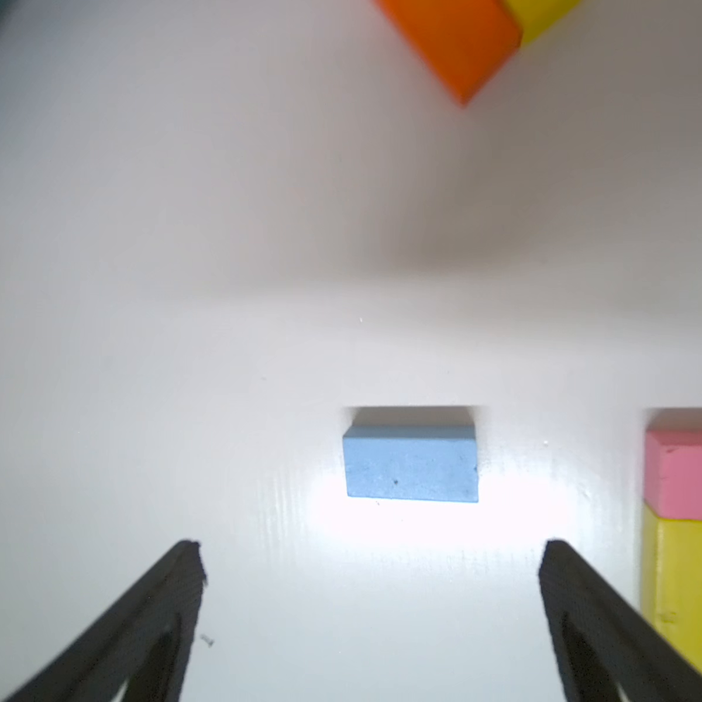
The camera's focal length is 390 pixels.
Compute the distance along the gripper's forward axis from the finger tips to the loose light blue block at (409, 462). To be level with the loose light blue block at (409, 462), the gripper must still advance 7.3 centimeters.
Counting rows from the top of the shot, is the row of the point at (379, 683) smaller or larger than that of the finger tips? The row number is larger for the point at (379, 683).
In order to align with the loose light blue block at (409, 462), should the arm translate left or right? In the photo, the loose light blue block at (409, 462) is found to the right of the gripper.
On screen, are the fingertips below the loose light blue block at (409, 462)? Yes.
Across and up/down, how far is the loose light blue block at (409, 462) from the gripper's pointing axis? The sideways and vertical offset from the gripper's axis to the loose light blue block at (409, 462) is 1.9 centimeters to the right and 3.3 centimeters down.
